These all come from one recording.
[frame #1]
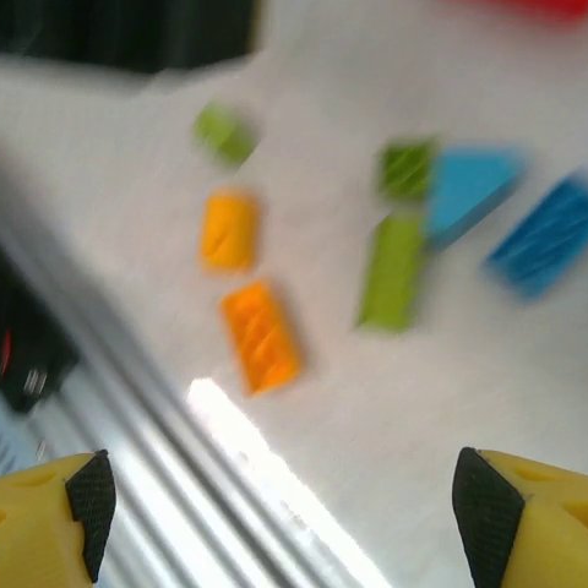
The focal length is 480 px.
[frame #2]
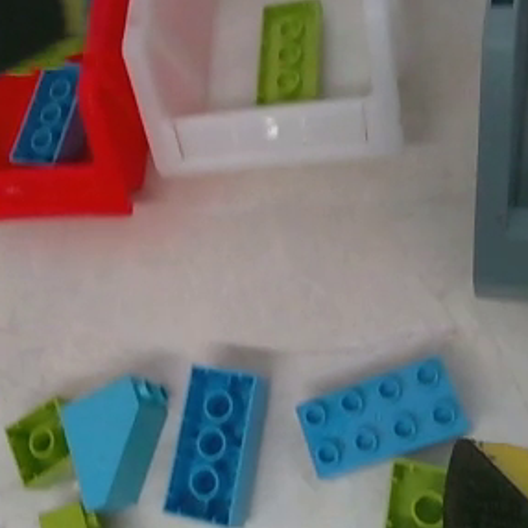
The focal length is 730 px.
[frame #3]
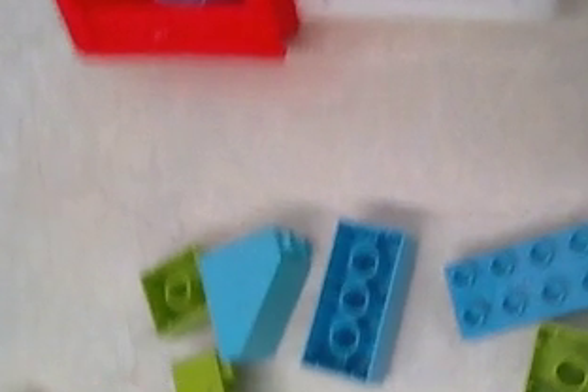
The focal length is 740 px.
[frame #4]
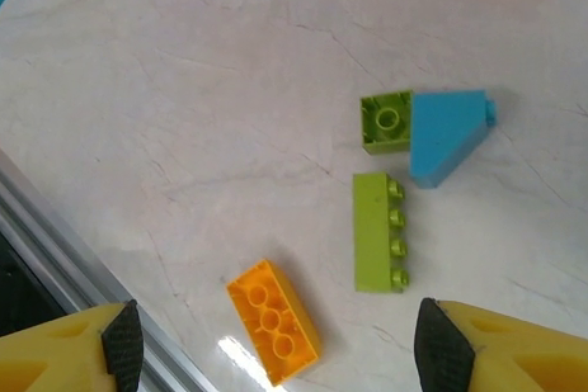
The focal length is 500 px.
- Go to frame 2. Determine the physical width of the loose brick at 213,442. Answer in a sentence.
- I'd put it at 0.035 meters.
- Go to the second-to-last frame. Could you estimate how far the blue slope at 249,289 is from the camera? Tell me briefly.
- Somewhere near 0.313 meters.
